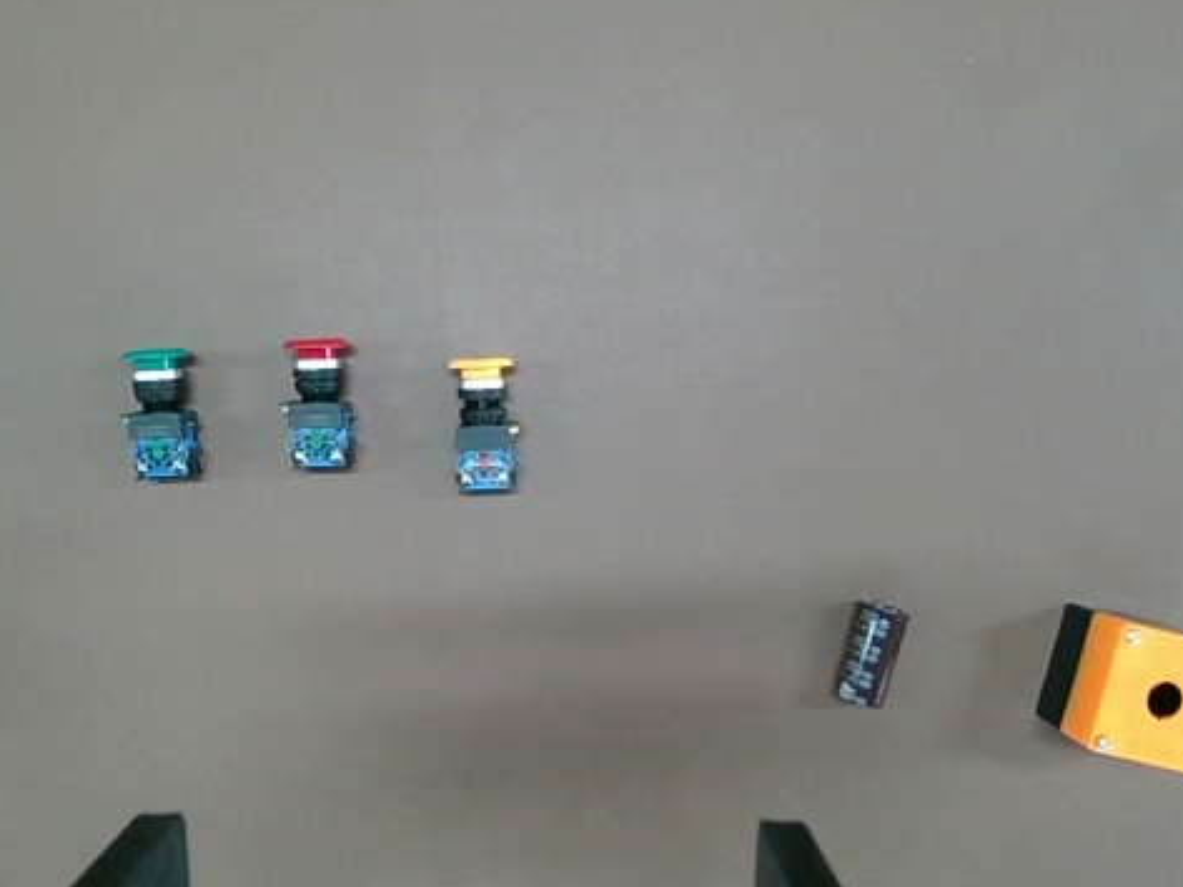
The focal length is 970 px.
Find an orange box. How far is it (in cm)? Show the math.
Position in the image: (1136, 690)
Edge pixels: (1118, 758), (1155, 625)
Size in the image = √((1155 - 1118)² + (758 - 625)²) = 138 px
Real size ≈ 7.9 cm
Distance from the camera = focal length × real size / size in the image = 970 × 7.9 / 138 = 55.5 cm
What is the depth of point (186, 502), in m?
0.61
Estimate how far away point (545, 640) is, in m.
0.62
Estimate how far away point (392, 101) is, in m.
0.59
